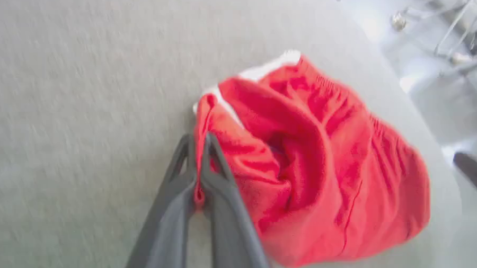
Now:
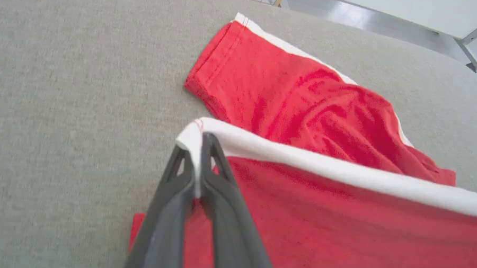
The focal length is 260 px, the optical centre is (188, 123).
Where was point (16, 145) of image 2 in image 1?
out of view
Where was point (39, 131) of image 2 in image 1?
out of view
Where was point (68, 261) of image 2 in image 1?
out of view
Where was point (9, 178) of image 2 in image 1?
out of view
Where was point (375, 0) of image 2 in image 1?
out of view
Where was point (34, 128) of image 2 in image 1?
out of view
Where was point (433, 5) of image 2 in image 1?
out of view
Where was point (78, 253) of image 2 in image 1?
out of view
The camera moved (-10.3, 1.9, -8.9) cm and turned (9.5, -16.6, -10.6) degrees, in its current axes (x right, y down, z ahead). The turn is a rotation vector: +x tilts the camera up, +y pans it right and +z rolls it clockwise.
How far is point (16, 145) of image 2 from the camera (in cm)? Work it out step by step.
Match in image 1: out of view, so can't triangulate
Estimated depth ≈ 18.1 cm
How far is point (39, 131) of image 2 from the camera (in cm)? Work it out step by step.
Match in image 1: out of view, so can't triangulate
Estimated depth ≈ 19.0 cm
